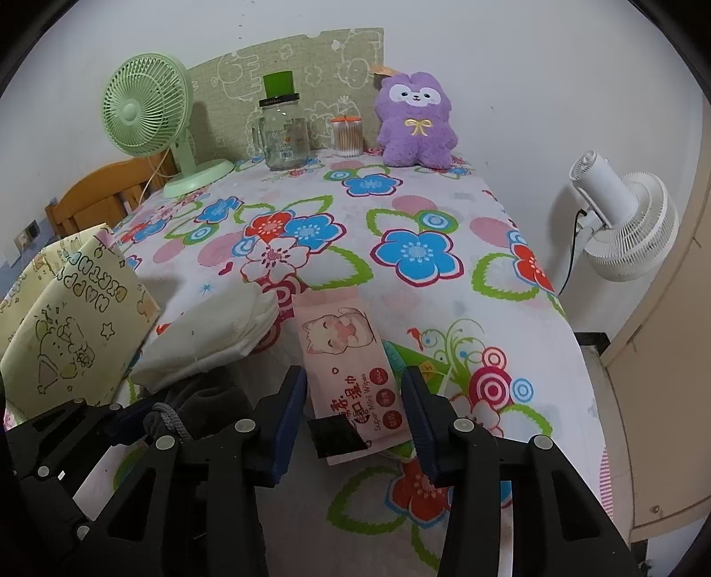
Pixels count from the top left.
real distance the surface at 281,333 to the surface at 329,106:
517mm
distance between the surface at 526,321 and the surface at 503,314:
19mm
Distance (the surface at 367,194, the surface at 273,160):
216mm
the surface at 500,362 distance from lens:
152mm
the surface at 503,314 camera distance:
179mm
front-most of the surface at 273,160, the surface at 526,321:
the surface at 526,321
